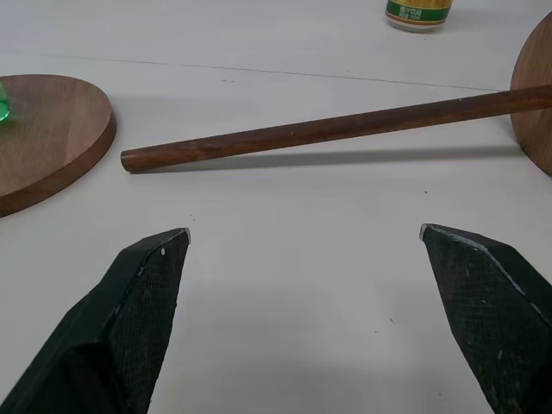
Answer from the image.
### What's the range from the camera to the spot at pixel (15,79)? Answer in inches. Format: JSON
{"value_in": 9.5}

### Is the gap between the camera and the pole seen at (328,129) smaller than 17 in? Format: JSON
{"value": true}

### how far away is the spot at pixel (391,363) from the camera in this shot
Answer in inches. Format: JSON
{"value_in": 4.5}

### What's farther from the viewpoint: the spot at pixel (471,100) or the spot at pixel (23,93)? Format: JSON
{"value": "spot at pixel (23,93)"}

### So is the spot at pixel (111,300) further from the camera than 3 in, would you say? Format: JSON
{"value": false}

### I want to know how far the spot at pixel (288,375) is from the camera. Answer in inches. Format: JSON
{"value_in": 4.3}

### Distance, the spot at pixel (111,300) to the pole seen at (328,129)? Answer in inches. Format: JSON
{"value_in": 5.6}

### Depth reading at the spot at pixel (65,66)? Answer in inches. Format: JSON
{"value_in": 11.2}

